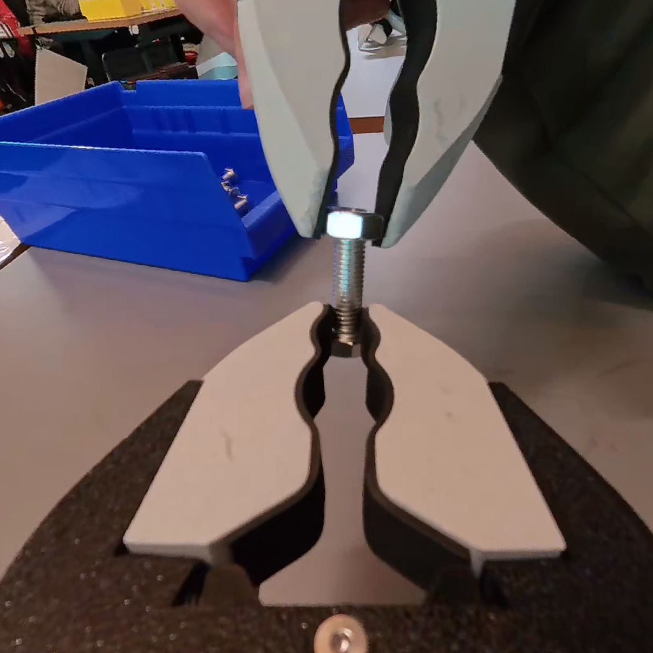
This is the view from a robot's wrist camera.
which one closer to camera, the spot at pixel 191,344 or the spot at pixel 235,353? spot at pixel 235,353
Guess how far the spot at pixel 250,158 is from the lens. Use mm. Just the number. 496
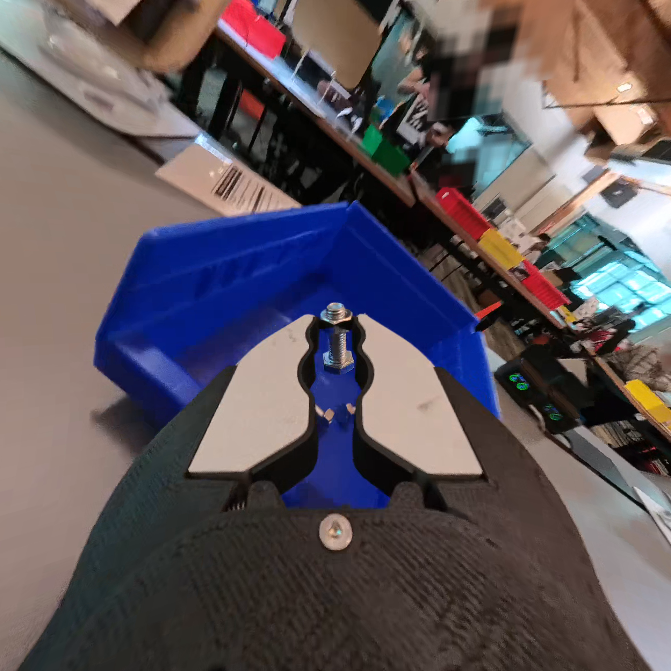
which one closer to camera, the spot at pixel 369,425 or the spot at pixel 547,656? spot at pixel 547,656
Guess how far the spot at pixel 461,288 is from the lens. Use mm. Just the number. 4334
